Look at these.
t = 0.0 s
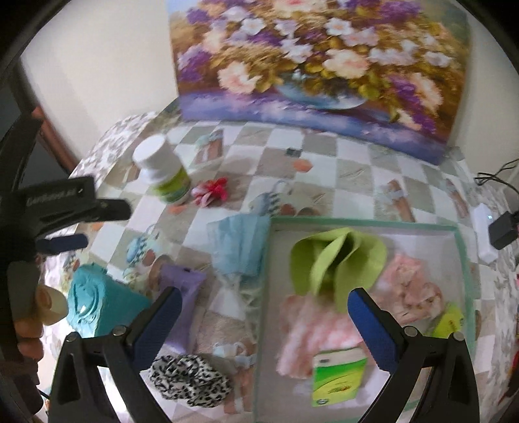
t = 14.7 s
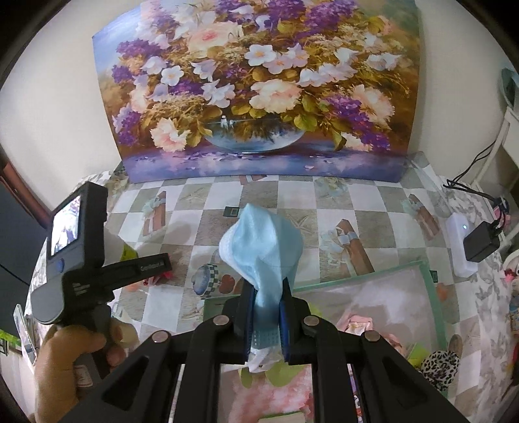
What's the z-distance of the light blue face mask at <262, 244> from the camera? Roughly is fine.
Approx. 9 cm.
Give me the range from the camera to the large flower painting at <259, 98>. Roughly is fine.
Approx. 26 cm.
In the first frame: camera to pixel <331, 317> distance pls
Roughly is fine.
Approx. 16 cm.
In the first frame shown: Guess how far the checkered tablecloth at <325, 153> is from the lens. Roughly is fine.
Approx. 31 cm.
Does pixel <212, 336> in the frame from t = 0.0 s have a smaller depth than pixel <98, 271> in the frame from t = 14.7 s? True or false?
False.
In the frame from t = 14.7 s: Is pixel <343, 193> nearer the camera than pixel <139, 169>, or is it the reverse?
Pixel <343, 193>.
